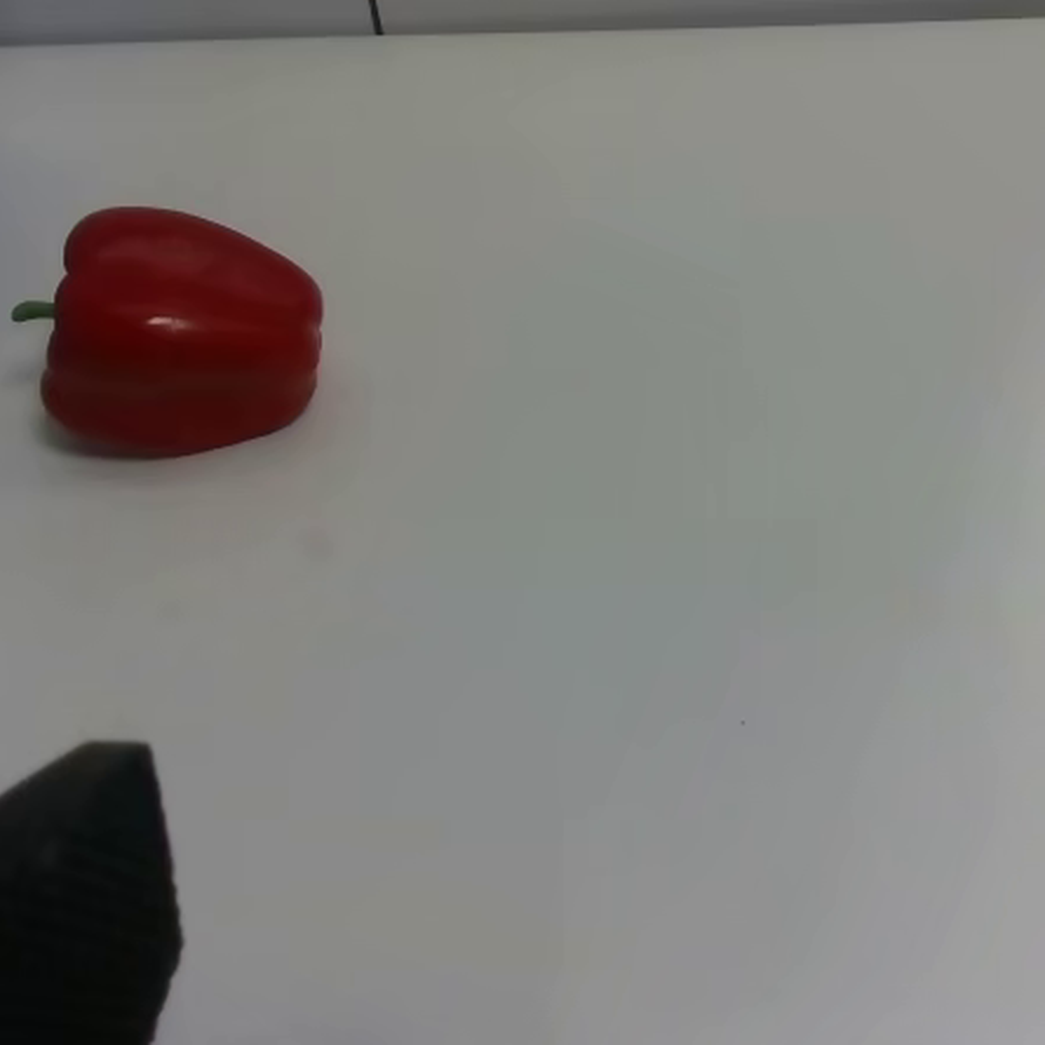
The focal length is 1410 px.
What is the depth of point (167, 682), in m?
0.436
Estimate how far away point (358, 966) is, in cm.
38.0
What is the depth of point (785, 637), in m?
0.450
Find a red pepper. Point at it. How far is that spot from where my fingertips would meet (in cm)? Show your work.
Where the fingertips would meet: at (789, 853), depth ≈ 12.0 cm
Red pepper: at (179, 334), depth ≈ 45.1 cm
Ahead = object depth - fingertip depth = 45.1 - 12.0 = 33.1 cm
Right of the fingertips ≈ -18.0 cm
Down from the fingertips ≈ -8.0 cm
Total distance = √(ahead² + right² + down²) = √(33.1² + (-18.0)² + (-8.0)²) = 38.5 cm
